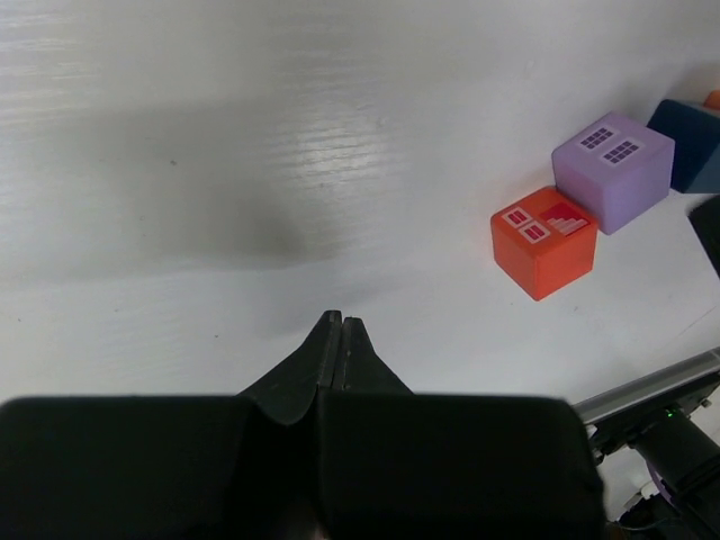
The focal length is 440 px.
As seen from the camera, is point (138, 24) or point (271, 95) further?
point (271, 95)

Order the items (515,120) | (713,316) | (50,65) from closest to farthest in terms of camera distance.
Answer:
(50,65), (515,120), (713,316)

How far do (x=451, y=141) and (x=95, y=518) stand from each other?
0.148 metres

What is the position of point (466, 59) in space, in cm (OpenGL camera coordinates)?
(3.3, 6.7, -13.6)

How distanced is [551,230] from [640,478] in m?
0.693

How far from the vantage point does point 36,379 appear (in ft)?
0.480

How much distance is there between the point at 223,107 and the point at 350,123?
0.038m

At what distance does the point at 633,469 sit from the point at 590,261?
58.7 centimetres

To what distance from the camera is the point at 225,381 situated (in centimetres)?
18.4

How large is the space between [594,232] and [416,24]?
0.105 metres

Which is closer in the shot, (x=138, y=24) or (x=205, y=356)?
(x=138, y=24)

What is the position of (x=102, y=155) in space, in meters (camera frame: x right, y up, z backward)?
(-0.066, 0.030, -0.112)

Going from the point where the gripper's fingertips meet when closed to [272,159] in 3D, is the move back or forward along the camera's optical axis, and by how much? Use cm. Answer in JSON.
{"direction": "back", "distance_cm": 1.8}

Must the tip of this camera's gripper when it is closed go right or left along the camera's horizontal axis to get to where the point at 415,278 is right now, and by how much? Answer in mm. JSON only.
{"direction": "right", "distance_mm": 30}

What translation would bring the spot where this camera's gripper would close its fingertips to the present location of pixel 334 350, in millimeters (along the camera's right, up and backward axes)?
(0, -2, 41)

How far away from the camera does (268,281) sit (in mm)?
160

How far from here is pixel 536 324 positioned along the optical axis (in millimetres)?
262

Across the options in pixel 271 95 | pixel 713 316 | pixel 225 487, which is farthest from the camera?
pixel 713 316

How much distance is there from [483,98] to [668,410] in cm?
46.1

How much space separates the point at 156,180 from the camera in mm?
122

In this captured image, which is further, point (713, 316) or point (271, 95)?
point (713, 316)

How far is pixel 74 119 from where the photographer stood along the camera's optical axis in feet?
0.344

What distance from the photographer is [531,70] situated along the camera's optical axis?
0.148 metres

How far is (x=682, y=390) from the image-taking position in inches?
17.35

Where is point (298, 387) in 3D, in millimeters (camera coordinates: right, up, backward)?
(-12, -22, -85)

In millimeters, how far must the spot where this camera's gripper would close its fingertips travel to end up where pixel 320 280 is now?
27

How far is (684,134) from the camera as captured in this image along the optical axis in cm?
17.7
